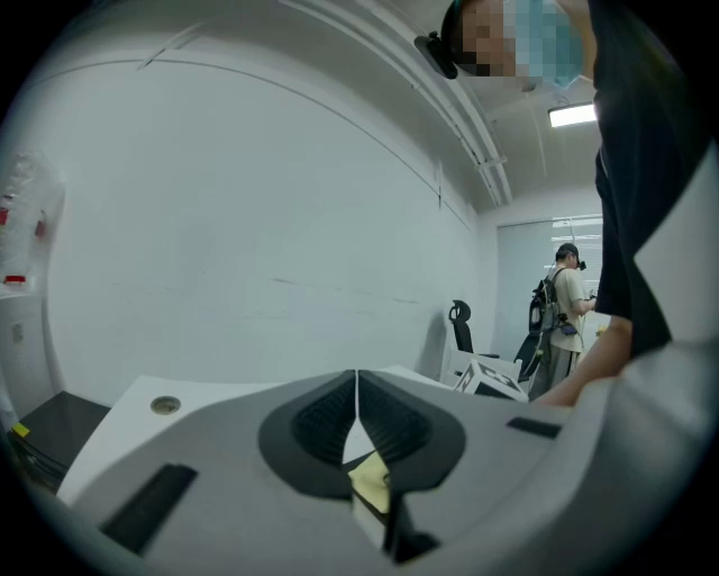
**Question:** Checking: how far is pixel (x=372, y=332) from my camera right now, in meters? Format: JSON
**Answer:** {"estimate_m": 0.986}

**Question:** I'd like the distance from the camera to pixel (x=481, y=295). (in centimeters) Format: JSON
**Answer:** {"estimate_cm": 221.1}

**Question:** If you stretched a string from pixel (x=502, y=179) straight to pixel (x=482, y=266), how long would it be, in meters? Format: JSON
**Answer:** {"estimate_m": 1.260}

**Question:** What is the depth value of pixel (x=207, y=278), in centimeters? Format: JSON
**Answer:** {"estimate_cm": 50.1}

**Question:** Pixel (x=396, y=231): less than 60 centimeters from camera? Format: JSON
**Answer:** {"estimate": false}

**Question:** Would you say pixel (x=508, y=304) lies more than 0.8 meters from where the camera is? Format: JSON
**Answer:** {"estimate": true}

